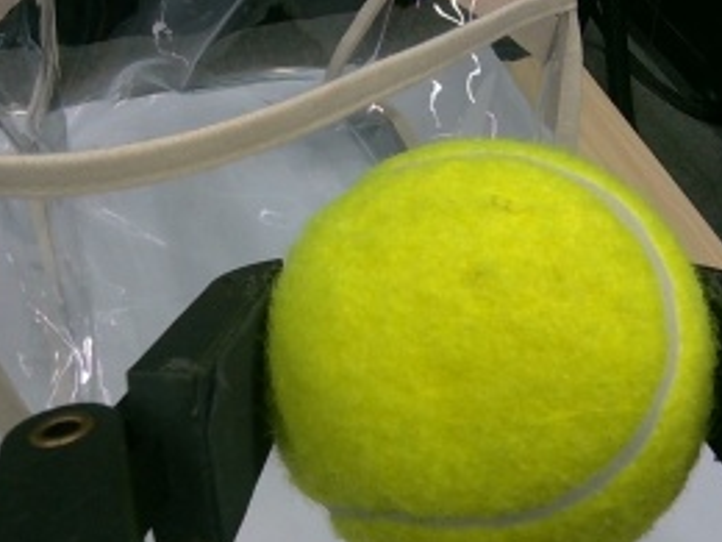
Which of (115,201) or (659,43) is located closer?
(115,201)

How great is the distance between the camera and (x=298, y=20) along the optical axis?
0.37 metres

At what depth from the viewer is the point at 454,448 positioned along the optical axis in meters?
0.07

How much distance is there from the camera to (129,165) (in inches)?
5.20

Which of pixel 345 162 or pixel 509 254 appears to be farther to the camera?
pixel 345 162

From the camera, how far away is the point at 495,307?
0.07 meters

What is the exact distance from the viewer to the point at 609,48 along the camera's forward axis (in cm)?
138.5

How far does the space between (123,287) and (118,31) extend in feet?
0.45

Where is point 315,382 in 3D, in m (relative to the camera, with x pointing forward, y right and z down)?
(0.078, -0.006, 0.014)

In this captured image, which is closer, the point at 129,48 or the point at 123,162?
the point at 123,162

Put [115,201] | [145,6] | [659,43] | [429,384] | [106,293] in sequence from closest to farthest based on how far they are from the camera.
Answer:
[429,384], [145,6], [106,293], [115,201], [659,43]

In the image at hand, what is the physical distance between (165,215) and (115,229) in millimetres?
29

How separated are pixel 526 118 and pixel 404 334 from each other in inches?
16.80

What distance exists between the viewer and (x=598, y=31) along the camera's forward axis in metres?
1.45

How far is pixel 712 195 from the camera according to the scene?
1321mm

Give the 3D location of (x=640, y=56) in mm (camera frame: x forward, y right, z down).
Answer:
(1537, 748, -574)

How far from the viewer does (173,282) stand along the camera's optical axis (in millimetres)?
361

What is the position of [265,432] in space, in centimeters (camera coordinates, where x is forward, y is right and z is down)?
(8.7, -1.3, 2.3)

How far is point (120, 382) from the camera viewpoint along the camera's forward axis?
1.071 ft

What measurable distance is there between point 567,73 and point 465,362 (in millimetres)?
204

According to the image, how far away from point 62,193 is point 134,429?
0.08m

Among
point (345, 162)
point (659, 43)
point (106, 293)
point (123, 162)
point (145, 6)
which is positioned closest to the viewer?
point (123, 162)
